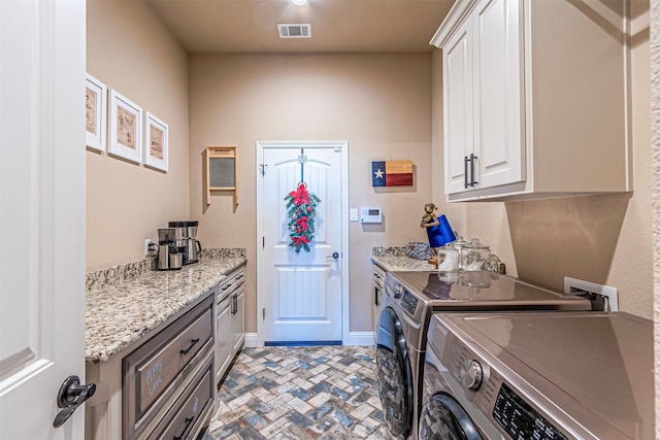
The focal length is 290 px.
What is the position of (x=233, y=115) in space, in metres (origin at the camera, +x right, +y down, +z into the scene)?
(-0.99, -1.07, 2.94)

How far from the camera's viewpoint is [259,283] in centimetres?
292

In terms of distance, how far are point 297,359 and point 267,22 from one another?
299cm

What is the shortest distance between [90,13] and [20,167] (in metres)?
1.70

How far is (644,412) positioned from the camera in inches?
19.9

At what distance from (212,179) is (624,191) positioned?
2.98 meters

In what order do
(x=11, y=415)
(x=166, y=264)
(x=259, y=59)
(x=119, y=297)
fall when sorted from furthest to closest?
(x=259, y=59) → (x=166, y=264) → (x=119, y=297) → (x=11, y=415)

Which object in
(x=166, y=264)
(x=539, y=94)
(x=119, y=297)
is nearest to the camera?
(x=539, y=94)

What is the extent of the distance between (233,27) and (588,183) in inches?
110

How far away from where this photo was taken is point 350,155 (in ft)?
9.71

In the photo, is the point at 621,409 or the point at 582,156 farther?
the point at 582,156

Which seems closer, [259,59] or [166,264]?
[166,264]

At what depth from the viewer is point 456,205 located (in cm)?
254

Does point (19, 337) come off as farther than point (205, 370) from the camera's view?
No

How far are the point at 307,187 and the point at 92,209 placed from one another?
1.75 meters

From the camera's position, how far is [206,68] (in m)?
2.93

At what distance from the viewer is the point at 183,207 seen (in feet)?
9.23

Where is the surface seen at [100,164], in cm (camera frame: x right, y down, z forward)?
(-137, -33, 171)

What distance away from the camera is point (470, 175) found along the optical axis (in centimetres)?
147

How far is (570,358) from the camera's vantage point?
2.31 ft

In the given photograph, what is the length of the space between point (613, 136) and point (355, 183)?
205 cm

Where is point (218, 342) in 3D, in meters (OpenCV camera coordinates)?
(-0.81, 0.89, 2.07)

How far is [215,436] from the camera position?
1.72 meters
